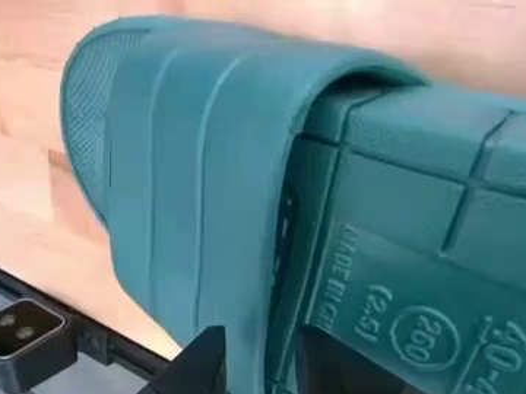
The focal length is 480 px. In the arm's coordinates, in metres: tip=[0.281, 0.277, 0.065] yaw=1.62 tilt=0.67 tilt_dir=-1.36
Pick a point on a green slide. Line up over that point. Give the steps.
Green slide: at (265, 343)
Spot straight below the gripper: (278, 335)
Offset right in the picture: about -0.005 m
Offset up in the picture: about -0.007 m
Picture right, in the arm's axes = (cos(yaw), sin(yaw)) = (cos(1.62), sin(1.62)) = (-0.049, 0.999)
Picture up, in the arm's axes = (-sin(yaw), cos(yaw)) = (-0.999, -0.049)
Move = offset right * picture right + offset up * picture up = -0.005 * (-0.049, 0.999) + (-0.007) * (-0.999, -0.049) = (0.007, -0.005) m
Target = tip + move = (0.281, 0.277) + (0.007, -0.005) = (0.288, 0.272) m
Length of the move = sqrt(0.007^2 + (-0.005)^2) = 0.009 m
Lined up before moving (within 0.02 m)? 0.009 < 0.02, so yes
